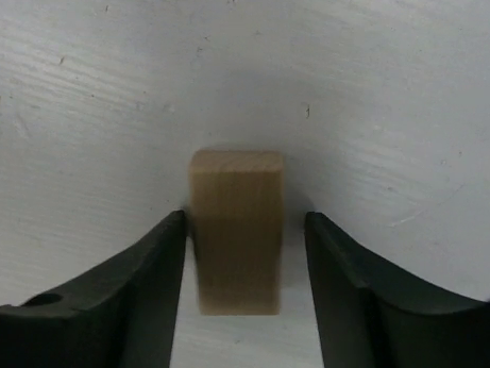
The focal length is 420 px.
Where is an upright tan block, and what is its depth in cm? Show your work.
Position in the image: (237, 240)
Edge pixels: (190, 231), (281, 234)
Size in the image = sqrt((281 - 190)^2 + (234 - 231)^2) = 91 px
Physical size: about 3.0 cm
Depth = focal length * physical size / size in the image = 420 * 3.0 / 91 = 13.8 cm
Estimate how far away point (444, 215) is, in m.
0.145
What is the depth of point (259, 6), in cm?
11.8
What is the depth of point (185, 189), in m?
0.145
